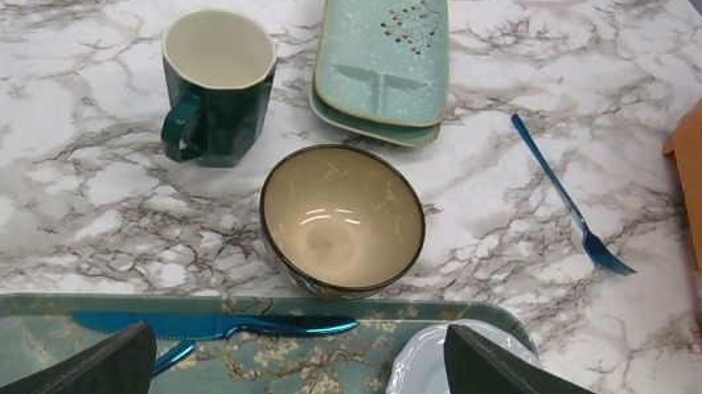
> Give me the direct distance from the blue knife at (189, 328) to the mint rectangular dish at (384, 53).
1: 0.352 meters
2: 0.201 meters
1
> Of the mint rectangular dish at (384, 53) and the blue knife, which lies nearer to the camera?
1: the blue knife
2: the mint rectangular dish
1
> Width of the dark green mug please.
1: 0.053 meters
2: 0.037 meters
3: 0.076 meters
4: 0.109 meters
3
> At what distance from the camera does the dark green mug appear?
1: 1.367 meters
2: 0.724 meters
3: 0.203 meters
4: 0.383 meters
4
